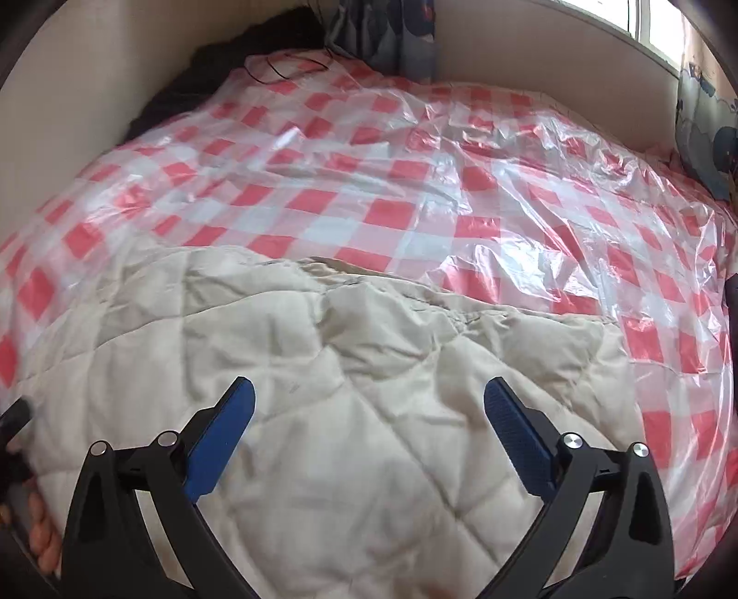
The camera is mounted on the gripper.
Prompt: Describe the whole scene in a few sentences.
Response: A cream-coloured quilted item, which looks like a padded garment, lies on a shiny red-and-white checked plastic sheet. Two black gripper fingers with blue pads reach in from the bottom, and part of a hand shows at the left edge. Behind are a pale wall, patterned curtains, part of a window and a dark fabric-like item.

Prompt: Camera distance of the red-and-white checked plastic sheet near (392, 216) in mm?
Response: 324 millimetres

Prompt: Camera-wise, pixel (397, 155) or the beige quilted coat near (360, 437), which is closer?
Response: the beige quilted coat near (360, 437)

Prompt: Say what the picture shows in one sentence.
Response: A gripper with blue-padded fingers is held over a cream quilted item spread on a checked plastic sheet.

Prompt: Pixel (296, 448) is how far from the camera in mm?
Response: 143 millimetres

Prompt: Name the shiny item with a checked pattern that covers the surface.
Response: A red-and-white plastic sheet

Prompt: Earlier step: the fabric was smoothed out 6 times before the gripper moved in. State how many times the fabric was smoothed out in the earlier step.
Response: The fabric was smoothed out 6 times.

